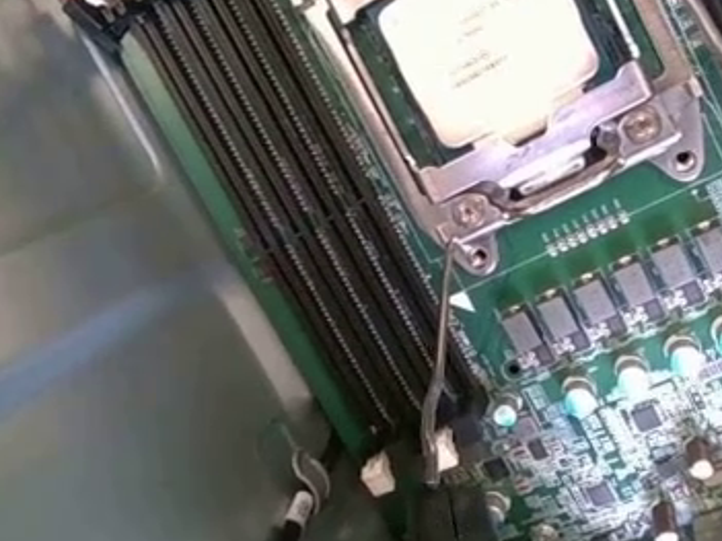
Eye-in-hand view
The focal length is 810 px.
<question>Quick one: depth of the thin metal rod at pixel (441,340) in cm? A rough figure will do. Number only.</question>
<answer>22</answer>
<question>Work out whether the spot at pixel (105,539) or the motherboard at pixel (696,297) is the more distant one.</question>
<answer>motherboard at pixel (696,297)</answer>
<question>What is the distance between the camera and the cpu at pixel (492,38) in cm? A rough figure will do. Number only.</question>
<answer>19</answer>
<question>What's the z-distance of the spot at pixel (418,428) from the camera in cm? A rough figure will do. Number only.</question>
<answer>23</answer>
